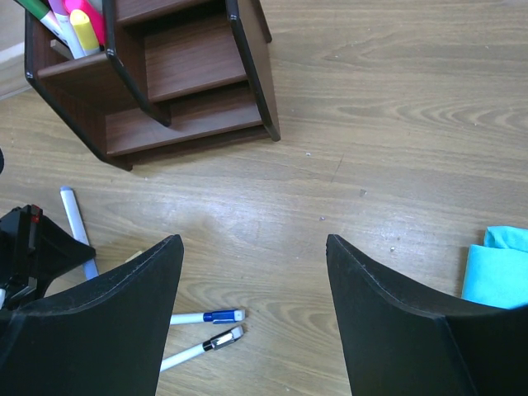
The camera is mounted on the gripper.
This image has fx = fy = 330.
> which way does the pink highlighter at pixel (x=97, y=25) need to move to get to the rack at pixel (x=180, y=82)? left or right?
right
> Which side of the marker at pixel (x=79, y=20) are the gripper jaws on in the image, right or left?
right
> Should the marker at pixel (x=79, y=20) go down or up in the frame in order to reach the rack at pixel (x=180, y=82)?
down
